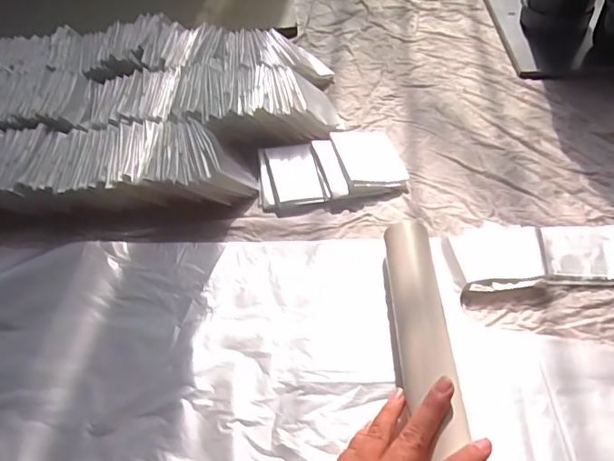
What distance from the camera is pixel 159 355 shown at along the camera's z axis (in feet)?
1.332

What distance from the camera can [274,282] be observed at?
451 mm

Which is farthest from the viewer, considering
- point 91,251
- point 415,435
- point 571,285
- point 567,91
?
point 567,91

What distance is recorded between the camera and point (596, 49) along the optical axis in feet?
2.201

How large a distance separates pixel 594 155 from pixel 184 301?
452 mm

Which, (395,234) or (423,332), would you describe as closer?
(423,332)

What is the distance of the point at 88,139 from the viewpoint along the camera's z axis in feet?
1.768

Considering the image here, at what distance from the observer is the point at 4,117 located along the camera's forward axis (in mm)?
544

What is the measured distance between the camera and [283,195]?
1.689 ft

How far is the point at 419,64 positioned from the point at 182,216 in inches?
15.07

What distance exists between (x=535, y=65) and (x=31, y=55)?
64.5 cm

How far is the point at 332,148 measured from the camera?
1.800ft

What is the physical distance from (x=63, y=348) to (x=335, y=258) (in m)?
0.243

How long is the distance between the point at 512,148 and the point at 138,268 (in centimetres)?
41.4

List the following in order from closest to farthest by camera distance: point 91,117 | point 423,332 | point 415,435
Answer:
1. point 415,435
2. point 423,332
3. point 91,117

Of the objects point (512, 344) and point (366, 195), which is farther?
point (366, 195)

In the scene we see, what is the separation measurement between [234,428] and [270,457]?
0.034 meters

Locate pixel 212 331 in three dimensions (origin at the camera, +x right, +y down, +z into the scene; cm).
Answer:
(-7.9, 8.4, 42.1)

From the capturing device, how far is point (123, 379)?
39.4cm

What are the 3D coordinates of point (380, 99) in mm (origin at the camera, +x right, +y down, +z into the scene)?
(91, -162, 628)

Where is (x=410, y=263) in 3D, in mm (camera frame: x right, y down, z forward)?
(86, 27, 421)

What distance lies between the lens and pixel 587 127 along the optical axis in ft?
1.889

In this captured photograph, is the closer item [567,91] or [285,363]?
[285,363]
